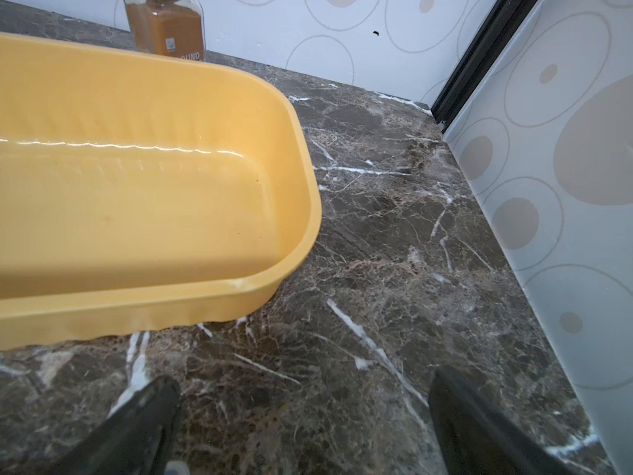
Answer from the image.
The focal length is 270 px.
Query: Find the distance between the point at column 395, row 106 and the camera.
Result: 14.6 inches
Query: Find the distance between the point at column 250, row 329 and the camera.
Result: 6.3 inches
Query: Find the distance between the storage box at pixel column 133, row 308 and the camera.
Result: 3.7 inches
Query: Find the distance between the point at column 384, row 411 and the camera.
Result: 6.1 inches
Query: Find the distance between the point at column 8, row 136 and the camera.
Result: 6.8 inches
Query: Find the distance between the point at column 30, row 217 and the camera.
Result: 6.1 inches
